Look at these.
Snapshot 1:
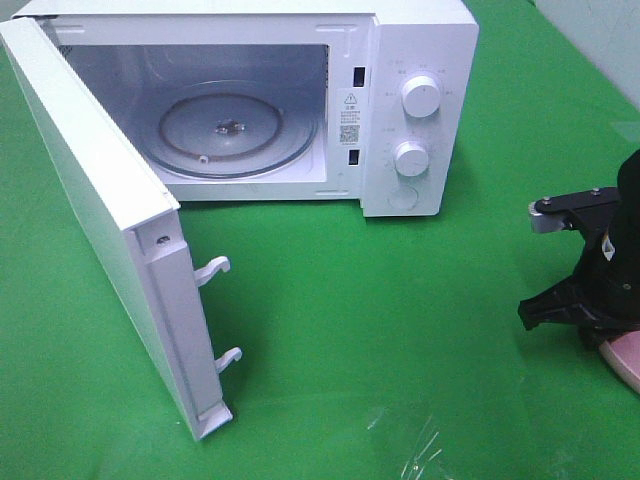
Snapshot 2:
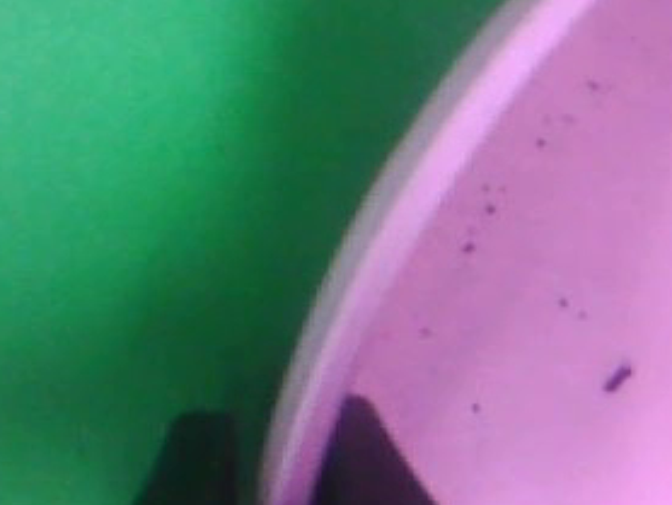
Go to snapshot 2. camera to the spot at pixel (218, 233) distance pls 4.2 inches
